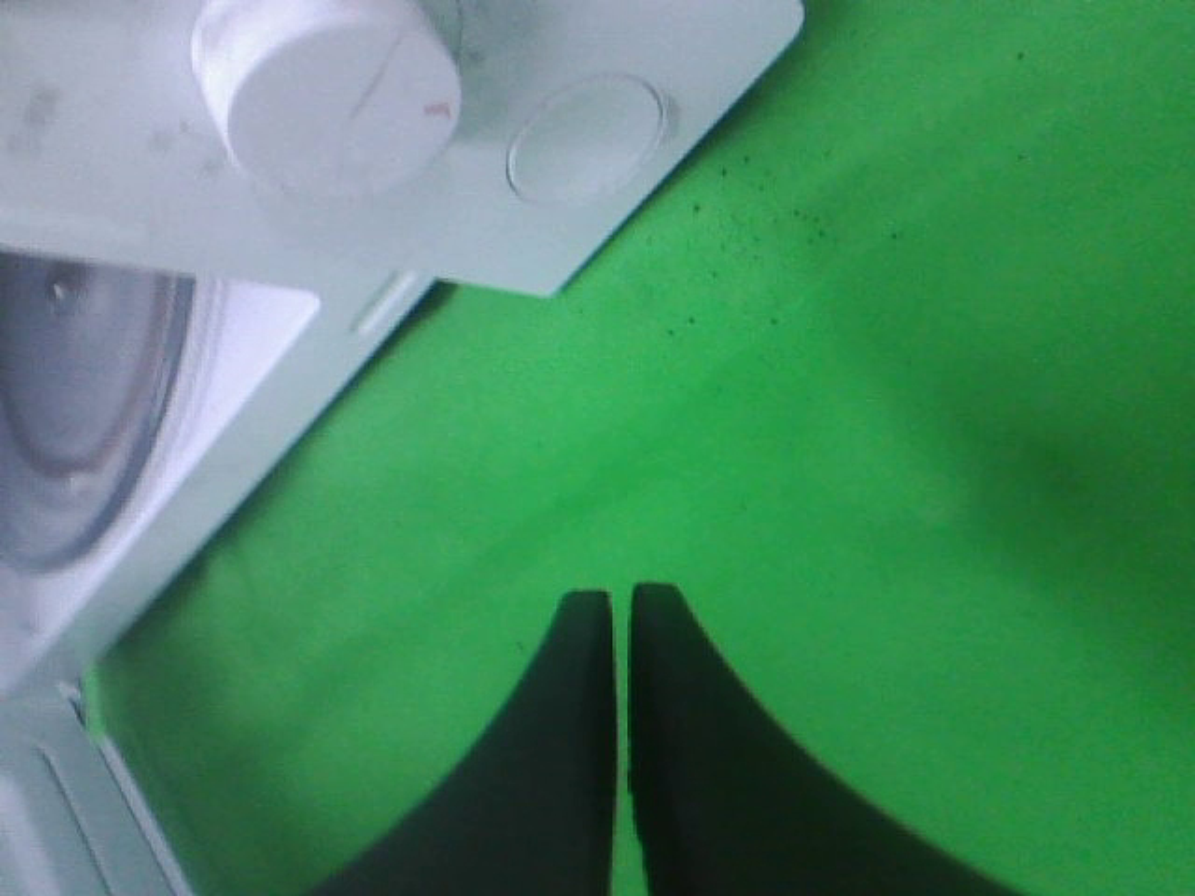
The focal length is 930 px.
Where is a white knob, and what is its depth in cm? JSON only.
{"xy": [333, 94], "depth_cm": 13.4}
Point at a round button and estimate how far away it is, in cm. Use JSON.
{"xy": [587, 140], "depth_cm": 18.6}
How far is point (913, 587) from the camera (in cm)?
18.7
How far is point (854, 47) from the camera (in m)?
0.20
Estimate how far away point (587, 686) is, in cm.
9.1
